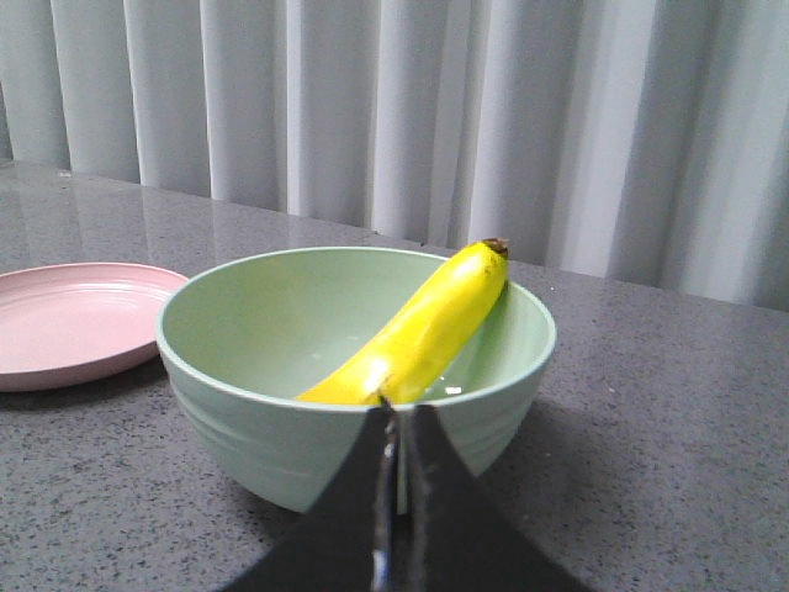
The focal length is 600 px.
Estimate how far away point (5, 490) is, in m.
0.308
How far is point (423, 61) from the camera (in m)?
0.701
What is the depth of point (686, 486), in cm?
34.1
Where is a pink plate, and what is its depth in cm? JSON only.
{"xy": [78, 321], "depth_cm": 48.6}
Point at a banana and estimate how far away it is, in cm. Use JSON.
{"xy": [417, 344], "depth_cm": 33.3}
